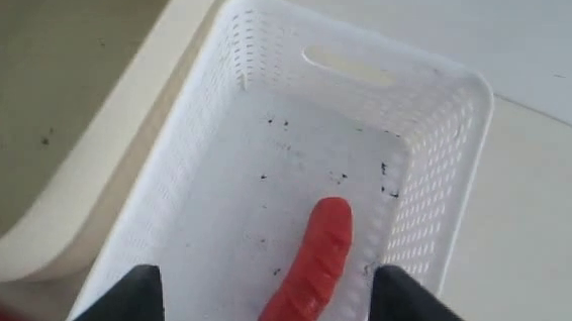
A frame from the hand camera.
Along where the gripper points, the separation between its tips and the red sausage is 134 millimetres.
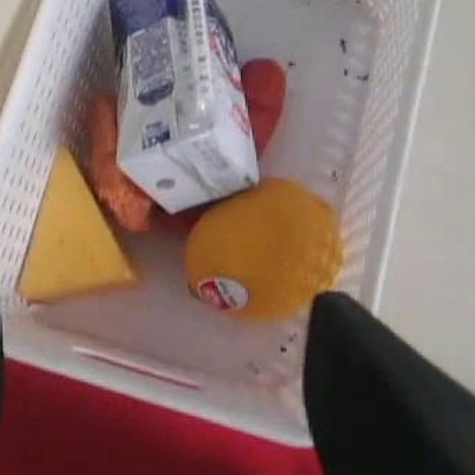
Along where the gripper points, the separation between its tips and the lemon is 134 millimetres.
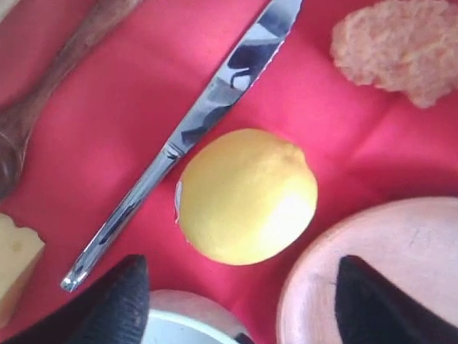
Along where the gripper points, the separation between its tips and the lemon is 39 millimetres.
